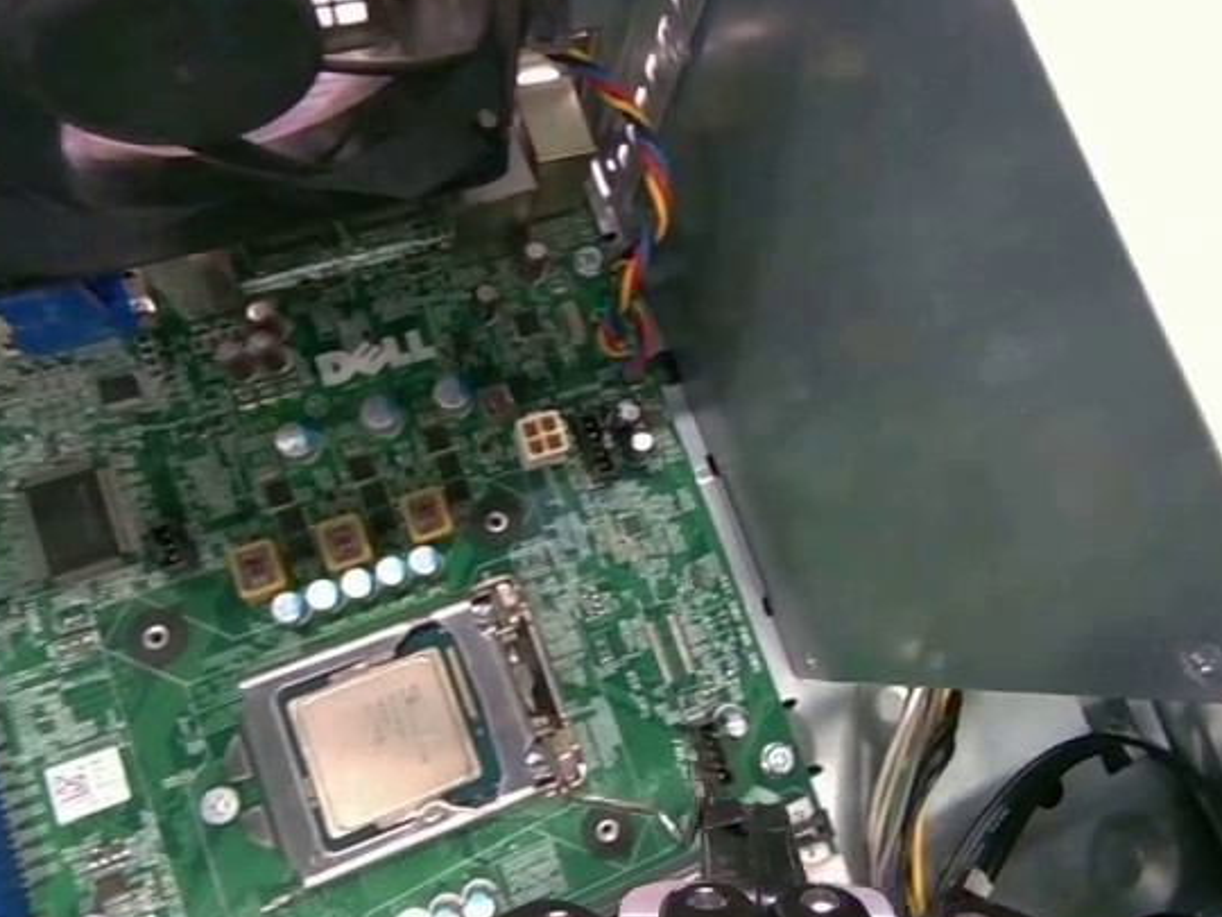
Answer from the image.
1. If the image were mirrored left to right before planning, on which side, right or left, would the cpu appear?
right
2. If this photo were rotated 180 degrees, would the green motherboard at pixel x=175, y=494 end up right of centre?
yes
3. Would a small pan to the right move the grey power supply box at pixel x=987, y=293 closer to the edge of the picture?
no
